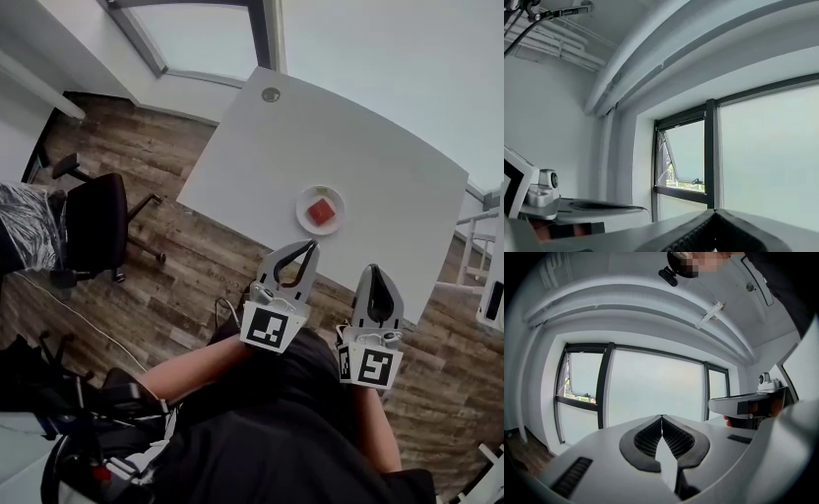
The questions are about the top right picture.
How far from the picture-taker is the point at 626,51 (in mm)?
998

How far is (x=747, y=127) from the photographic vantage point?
2.917 feet

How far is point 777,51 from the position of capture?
0.512m

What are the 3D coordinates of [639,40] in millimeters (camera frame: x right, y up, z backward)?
(-178, 557, -884)

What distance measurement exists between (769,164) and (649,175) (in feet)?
4.301

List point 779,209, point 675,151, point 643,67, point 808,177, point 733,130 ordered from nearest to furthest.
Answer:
point 808,177, point 779,209, point 733,130, point 643,67, point 675,151

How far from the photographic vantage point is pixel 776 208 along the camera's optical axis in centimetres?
57.7

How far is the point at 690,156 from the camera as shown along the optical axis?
4.767 feet

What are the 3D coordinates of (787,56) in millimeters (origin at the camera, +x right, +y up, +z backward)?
(619, 408, -486)

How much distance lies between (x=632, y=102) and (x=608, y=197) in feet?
4.564

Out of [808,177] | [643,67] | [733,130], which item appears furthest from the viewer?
[643,67]

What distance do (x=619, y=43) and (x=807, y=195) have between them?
3.079 m

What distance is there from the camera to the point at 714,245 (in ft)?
0.272

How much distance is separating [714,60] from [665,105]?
2.040ft

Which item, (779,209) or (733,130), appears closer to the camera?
(779,209)

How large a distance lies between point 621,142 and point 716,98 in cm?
140.8

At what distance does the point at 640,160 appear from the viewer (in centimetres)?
161.1

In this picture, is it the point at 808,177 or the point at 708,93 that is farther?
the point at 708,93

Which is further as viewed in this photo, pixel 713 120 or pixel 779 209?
pixel 713 120

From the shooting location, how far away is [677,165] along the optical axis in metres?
1.667

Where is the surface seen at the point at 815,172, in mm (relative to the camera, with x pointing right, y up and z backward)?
(881, -272, -429)

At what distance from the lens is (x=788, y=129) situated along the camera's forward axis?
63.5 cm

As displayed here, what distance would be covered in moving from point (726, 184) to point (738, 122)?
51.6cm
